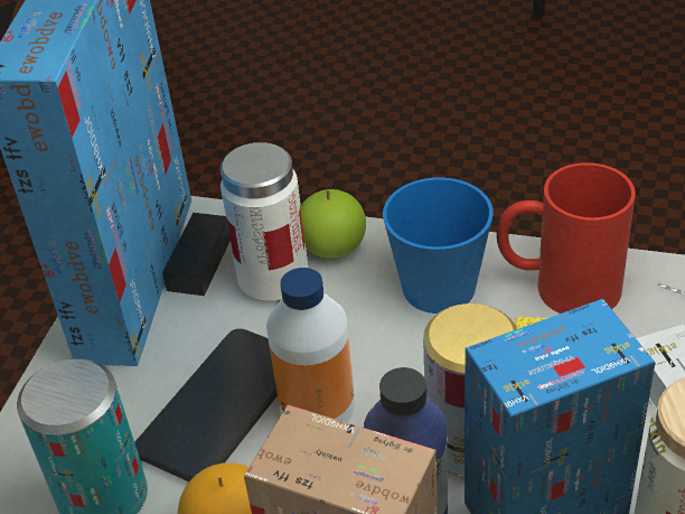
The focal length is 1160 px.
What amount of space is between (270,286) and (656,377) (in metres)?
0.326

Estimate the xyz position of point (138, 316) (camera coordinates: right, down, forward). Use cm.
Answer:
(-16.7, 4.9, 95.6)

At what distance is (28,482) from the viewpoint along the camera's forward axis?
2.886 ft

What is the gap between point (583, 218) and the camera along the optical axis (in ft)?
2.926

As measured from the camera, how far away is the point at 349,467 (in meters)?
0.668

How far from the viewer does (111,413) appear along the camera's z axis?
2.549ft

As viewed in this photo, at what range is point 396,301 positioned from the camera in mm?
993

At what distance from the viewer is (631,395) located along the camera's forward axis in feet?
2.353

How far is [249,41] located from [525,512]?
1.954 metres

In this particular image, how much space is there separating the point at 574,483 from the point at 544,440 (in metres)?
0.064

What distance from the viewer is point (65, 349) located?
979 mm

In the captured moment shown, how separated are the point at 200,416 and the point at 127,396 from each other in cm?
7.1

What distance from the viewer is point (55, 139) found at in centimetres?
80.4

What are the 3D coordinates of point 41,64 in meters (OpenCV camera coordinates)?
(-0.200, -0.128, 0.785)

